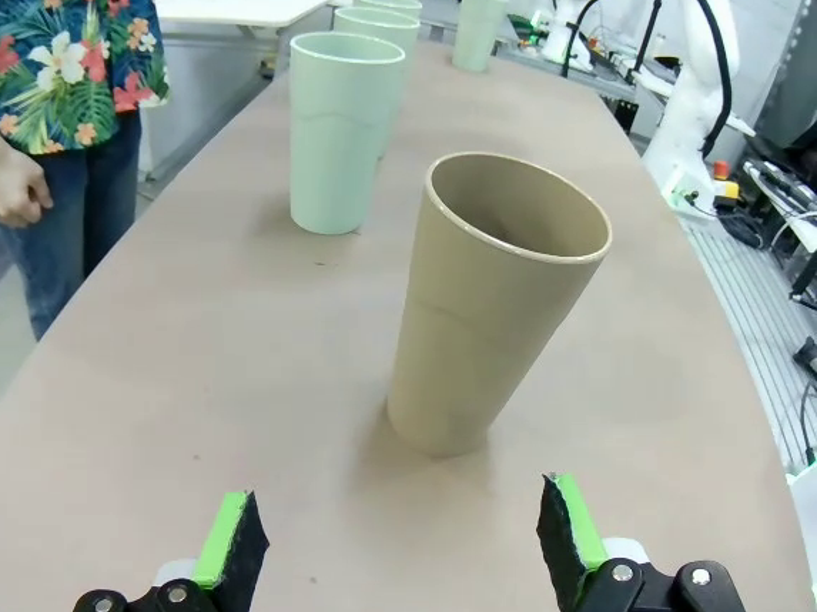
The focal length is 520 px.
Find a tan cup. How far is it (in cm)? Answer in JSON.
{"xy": [496, 306], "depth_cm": 20.2}
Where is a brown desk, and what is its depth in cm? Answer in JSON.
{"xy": [163, 361], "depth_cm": 32.6}
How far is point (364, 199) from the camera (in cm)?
44.2
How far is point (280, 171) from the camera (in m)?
0.52
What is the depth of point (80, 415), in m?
0.29
